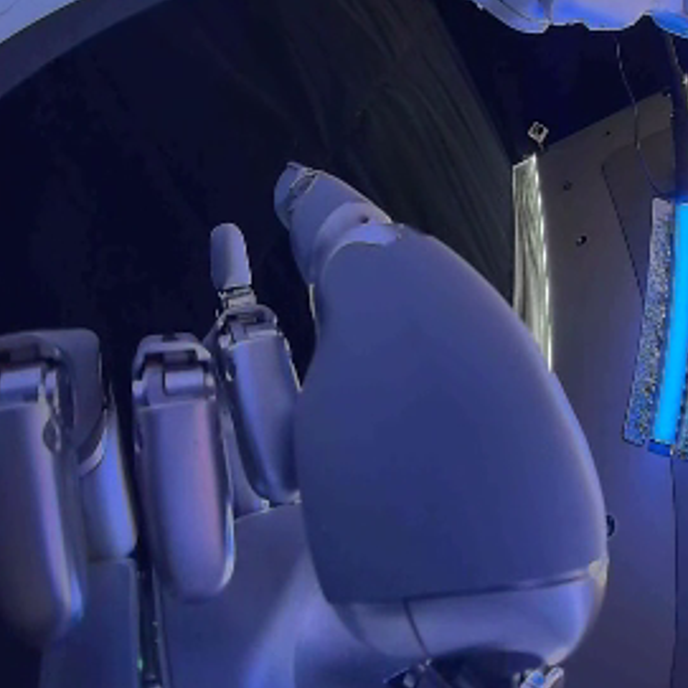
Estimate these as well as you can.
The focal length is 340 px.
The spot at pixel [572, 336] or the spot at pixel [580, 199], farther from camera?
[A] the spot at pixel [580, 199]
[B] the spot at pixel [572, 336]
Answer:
[A]
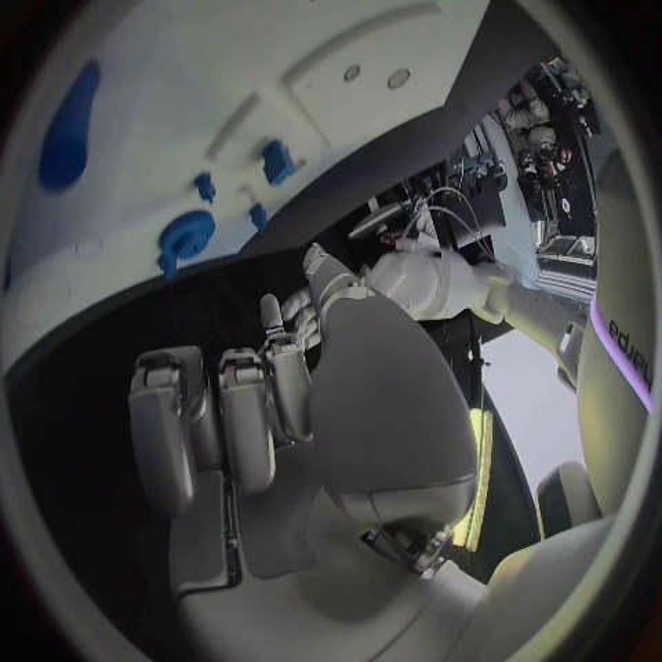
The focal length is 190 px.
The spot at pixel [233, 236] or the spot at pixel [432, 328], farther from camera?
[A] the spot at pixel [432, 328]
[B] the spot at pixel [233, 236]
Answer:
[A]
